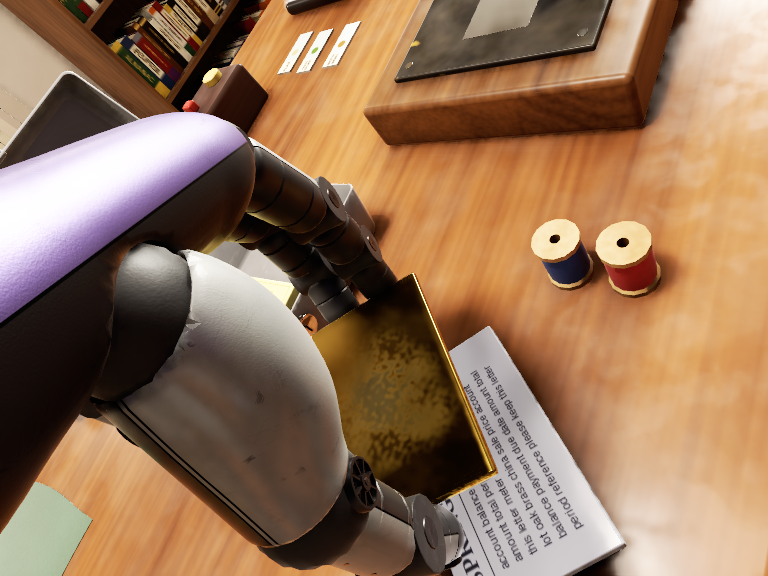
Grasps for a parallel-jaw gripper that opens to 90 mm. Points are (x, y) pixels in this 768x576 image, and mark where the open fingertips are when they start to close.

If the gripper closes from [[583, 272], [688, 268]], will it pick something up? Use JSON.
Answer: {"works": false, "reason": "blocked"}

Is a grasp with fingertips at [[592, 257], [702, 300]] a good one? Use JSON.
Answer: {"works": false, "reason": "blocked"}

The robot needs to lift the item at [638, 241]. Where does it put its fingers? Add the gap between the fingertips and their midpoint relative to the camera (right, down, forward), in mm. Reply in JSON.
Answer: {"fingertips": [[610, 310], [655, 232]], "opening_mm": 58, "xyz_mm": [152, -11, 325]}

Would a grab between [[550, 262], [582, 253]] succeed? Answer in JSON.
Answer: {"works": false, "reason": "too_narrow"}

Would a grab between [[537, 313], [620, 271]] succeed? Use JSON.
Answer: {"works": false, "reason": "slips"}

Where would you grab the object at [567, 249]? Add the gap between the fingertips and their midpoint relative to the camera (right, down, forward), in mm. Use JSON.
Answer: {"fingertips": [[561, 316], [575, 216]], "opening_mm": 76, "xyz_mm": [122, -16, 350]}

